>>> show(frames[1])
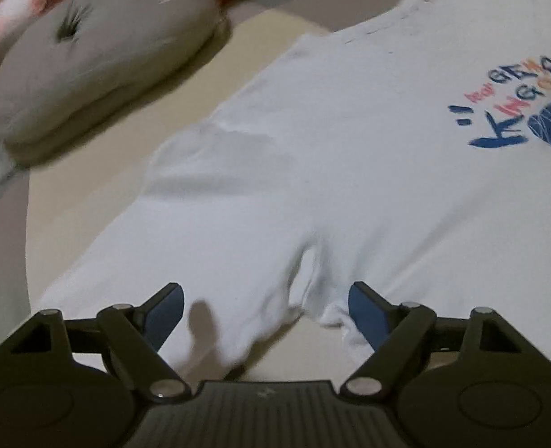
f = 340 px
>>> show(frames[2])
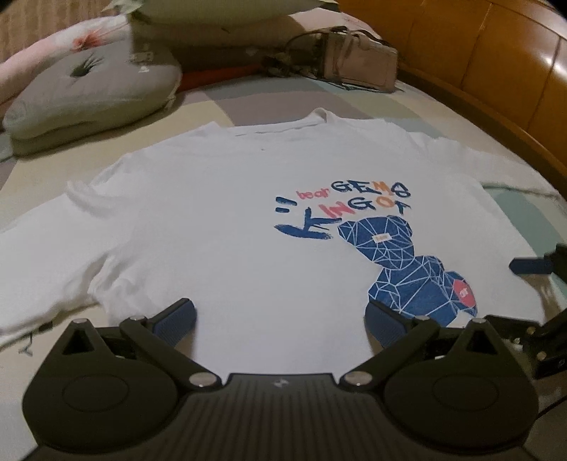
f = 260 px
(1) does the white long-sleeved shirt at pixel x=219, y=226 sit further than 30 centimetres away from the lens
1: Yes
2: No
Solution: 2
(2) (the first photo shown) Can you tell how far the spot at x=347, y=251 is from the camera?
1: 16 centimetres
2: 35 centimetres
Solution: 1
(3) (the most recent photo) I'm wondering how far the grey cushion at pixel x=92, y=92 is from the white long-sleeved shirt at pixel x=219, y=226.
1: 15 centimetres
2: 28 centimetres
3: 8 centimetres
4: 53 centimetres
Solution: 2
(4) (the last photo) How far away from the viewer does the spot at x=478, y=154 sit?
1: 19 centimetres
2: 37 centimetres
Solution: 2
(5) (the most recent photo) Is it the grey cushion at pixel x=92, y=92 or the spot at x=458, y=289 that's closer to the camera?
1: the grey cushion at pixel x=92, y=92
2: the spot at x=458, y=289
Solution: 2
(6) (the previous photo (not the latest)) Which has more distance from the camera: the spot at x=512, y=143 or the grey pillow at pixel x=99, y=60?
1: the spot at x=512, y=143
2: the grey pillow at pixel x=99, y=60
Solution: 2
